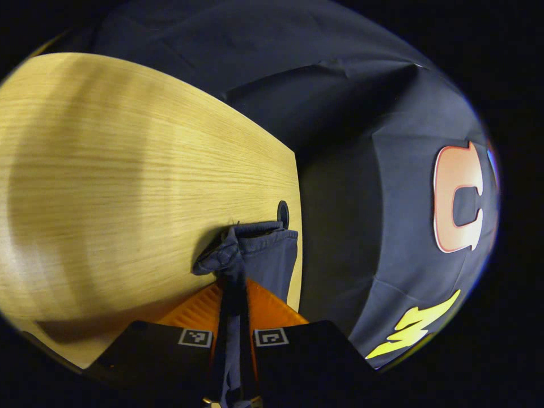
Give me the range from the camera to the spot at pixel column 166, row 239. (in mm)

88 mm

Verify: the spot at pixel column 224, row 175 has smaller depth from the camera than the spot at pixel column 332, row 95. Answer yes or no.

yes

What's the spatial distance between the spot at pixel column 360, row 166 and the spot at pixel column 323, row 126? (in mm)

132 mm

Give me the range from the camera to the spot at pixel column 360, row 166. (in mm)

332 mm

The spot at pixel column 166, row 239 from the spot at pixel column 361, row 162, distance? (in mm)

362 mm

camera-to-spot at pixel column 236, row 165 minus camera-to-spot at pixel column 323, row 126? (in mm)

-202 mm

